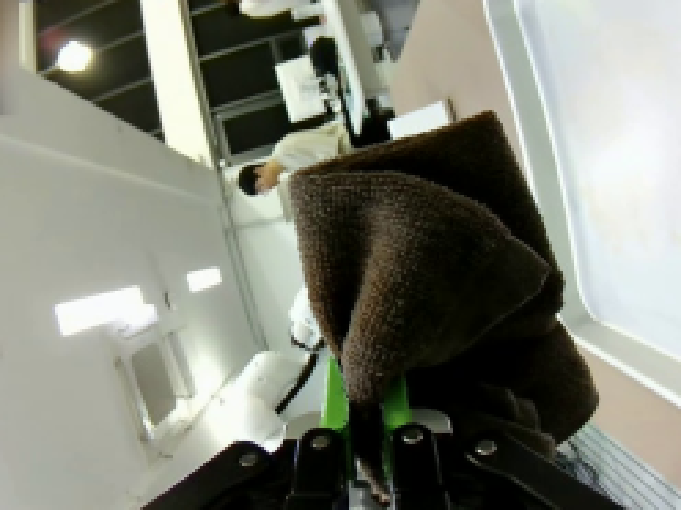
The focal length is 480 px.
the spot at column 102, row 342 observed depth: 2.70 m
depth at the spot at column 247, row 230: 6.62 m
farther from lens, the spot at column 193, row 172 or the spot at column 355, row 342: the spot at column 193, row 172
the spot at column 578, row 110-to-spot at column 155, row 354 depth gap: 3.00 m
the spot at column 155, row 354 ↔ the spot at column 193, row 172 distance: 2.89 m
